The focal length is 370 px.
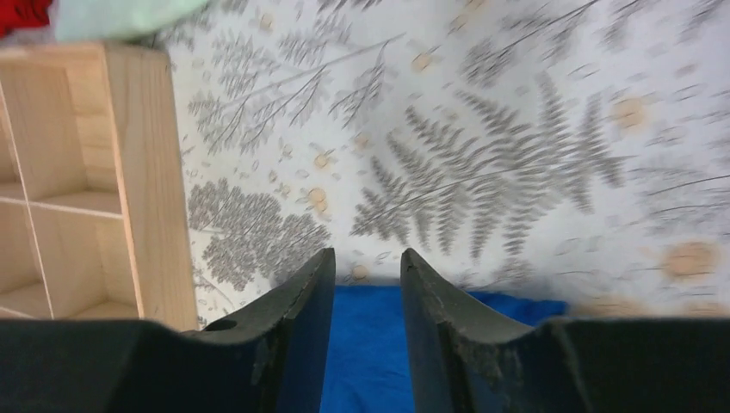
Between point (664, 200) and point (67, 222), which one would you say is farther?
point (67, 222)

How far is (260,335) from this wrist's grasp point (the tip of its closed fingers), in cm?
8.7

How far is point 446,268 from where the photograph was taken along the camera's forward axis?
233 millimetres

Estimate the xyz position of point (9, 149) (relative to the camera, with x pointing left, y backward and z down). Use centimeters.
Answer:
(34.0, -34.9, -5.8)

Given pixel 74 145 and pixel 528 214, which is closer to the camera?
pixel 528 214

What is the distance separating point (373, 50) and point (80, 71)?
0.25 m

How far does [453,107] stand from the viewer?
0.21 metres

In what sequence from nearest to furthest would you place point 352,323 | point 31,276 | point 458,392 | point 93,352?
point 93,352 → point 458,392 → point 352,323 → point 31,276

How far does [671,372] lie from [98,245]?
16.39 inches

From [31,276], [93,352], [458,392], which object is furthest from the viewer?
[31,276]

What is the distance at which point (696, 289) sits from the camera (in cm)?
18.8

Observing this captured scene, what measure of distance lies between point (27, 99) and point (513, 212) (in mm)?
363

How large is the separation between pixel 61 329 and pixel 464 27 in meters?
0.21

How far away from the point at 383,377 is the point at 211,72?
245mm

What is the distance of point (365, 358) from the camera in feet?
0.84

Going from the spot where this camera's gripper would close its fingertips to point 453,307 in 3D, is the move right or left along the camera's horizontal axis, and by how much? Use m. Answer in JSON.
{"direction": "right", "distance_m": 0.021}

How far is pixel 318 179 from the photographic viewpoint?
9.88 inches

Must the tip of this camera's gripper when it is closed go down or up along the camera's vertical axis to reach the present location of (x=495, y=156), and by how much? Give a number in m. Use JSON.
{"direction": "up", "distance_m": 0.049}

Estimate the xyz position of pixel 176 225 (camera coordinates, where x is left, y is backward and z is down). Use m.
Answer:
(0.152, -0.293, 0.012)

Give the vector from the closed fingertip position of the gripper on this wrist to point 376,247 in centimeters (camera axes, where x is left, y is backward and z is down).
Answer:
(-0.6, -9.8, 0.6)

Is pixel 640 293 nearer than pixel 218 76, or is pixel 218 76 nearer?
pixel 640 293

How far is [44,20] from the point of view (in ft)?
0.97

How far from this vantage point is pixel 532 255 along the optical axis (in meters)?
0.21

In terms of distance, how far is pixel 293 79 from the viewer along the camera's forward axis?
241mm

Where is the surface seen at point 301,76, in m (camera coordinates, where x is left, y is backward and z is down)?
(0.043, -0.239, -0.087)

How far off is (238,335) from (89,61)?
324 millimetres

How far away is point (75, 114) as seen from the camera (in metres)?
0.31
